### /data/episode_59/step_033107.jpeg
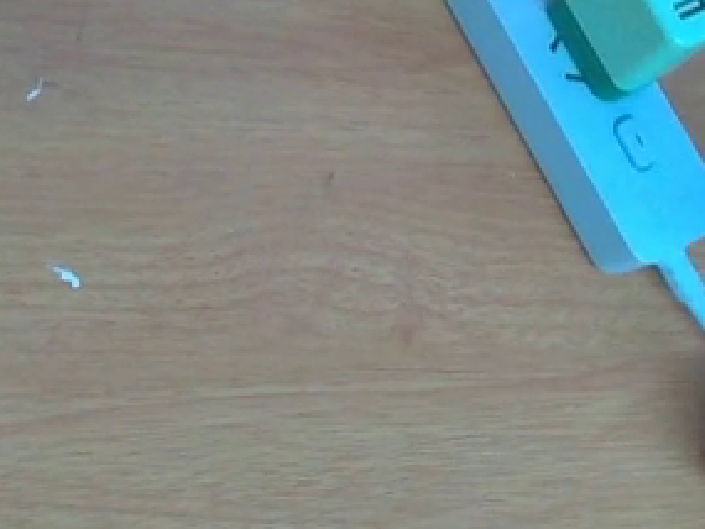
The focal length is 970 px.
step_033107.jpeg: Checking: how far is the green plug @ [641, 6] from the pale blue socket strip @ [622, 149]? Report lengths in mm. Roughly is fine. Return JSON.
{"result_mm": 54}
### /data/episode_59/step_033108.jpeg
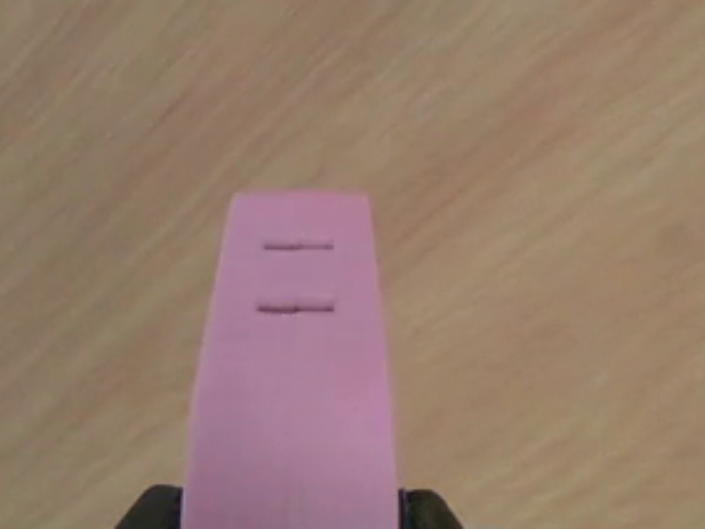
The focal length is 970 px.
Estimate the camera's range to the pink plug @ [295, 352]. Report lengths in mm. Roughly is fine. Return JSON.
{"result_mm": 88}
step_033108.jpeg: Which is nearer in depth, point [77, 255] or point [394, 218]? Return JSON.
{"result": "point [394, 218]"}
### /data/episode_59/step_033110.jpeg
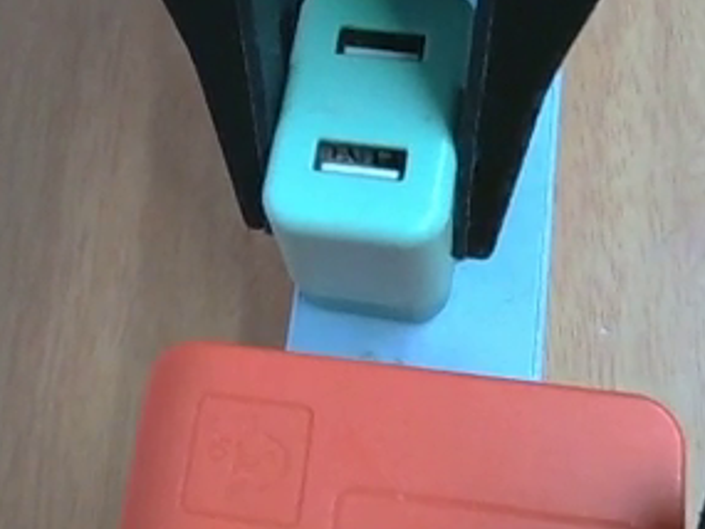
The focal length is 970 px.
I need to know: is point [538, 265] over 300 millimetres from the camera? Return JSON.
{"result": false}
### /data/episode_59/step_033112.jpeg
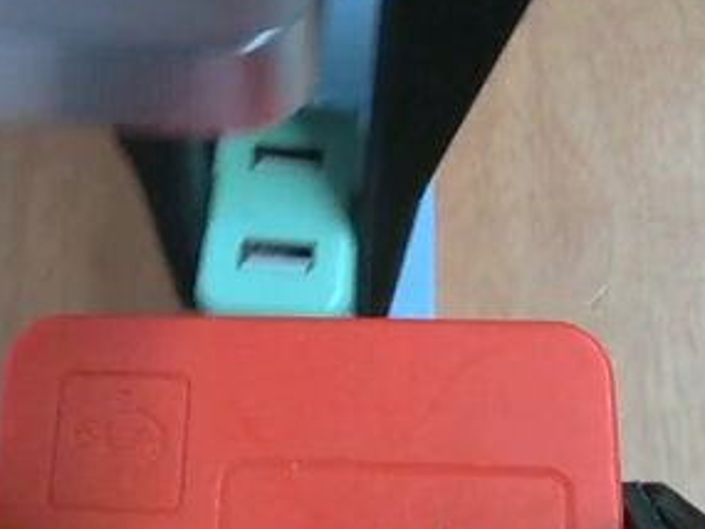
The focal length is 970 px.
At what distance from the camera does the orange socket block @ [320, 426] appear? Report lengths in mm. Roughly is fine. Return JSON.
{"result_mm": 91}
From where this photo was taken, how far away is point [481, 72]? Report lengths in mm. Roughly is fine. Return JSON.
{"result_mm": 135}
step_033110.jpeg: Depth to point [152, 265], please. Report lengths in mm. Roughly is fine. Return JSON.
{"result_mm": 206}
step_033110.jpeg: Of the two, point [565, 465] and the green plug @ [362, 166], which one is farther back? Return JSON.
{"result": "green plug @ [362, 166]"}
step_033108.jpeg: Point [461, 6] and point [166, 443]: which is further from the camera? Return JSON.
{"result": "point [166, 443]"}
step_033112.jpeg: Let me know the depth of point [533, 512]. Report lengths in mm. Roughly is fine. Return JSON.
{"result_mm": 88}
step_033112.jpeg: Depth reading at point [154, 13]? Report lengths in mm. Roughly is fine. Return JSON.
{"result_mm": 70}
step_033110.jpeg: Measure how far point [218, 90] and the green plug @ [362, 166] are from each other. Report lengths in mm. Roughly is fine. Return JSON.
{"result_mm": 22}
